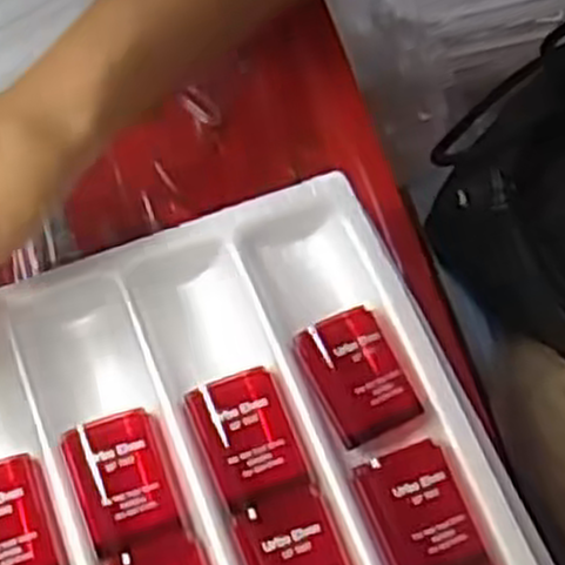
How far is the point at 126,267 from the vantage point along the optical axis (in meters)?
0.326

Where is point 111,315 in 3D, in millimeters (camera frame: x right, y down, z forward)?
(-61, 12, 328)

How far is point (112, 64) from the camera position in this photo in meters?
0.282

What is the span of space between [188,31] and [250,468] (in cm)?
14.5

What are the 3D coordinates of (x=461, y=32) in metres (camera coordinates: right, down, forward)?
(0.154, -0.219, 0.832)

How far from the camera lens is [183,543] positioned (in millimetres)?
293

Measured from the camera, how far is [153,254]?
0.328m

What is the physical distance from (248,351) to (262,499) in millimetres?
51

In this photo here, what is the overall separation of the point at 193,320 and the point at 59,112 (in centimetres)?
9.5

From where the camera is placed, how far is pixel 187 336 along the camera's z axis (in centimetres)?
32.8

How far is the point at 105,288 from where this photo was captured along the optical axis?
32.5cm

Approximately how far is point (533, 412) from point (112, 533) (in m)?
0.224

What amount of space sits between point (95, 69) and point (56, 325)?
94mm

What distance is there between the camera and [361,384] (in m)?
0.311

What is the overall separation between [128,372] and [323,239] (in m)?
0.085

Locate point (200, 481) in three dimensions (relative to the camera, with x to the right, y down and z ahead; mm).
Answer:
(-27, 64, 310)

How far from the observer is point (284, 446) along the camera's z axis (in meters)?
0.304

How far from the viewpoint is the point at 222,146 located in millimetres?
446
